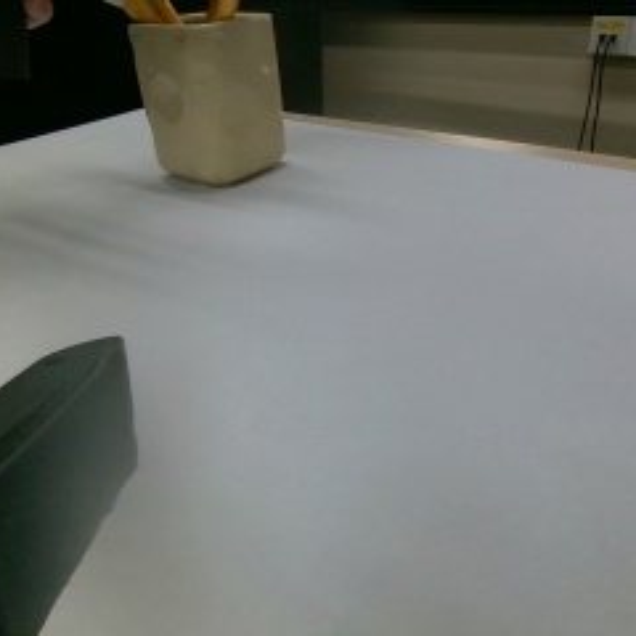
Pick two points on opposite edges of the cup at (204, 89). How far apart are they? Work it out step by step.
Actual size ≈ 9.9 cm
Opposite edges: (142, 97), (278, 80)
Size in the image = √((278 − 142)² + (97 − 80)²) = 137 px
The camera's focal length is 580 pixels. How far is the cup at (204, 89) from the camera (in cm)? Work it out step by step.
Depth = focal length × actual size ÷ size in the image = 580 × 9.9 ÷ 137 = 41.9 cm
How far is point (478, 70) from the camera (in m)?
1.46
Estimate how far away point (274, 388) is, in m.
0.22
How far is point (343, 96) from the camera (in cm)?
169.5
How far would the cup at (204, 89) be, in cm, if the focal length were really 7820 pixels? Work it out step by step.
Depth = focal length × actual size ÷ size in the image = 7820 × 9.9 ÷ 137 = 565.1 cm
